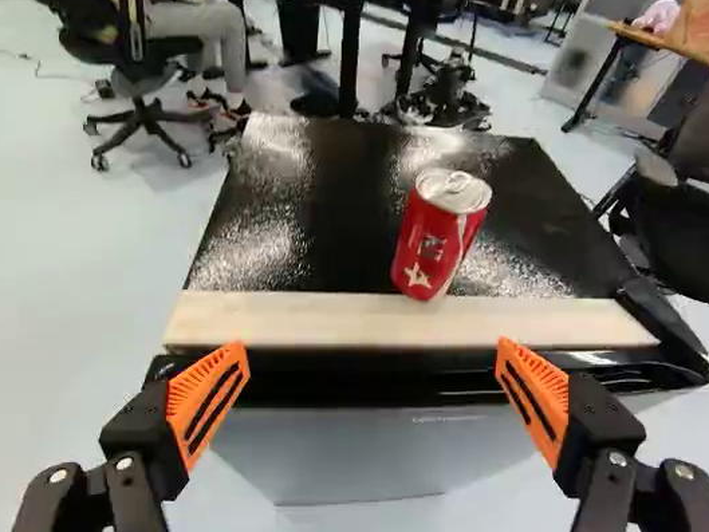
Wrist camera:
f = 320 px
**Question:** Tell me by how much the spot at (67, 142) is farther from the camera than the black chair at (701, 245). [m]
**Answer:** About 0.89 m

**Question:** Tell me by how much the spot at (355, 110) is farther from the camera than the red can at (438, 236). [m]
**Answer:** About 1.99 m

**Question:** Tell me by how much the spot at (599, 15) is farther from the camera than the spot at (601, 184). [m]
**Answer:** About 0.39 m

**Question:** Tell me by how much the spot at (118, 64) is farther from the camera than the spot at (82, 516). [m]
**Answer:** About 1.30 m

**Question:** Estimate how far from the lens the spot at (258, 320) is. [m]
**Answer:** About 0.26 m

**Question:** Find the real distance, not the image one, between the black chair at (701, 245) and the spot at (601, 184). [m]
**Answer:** About 1.30 m

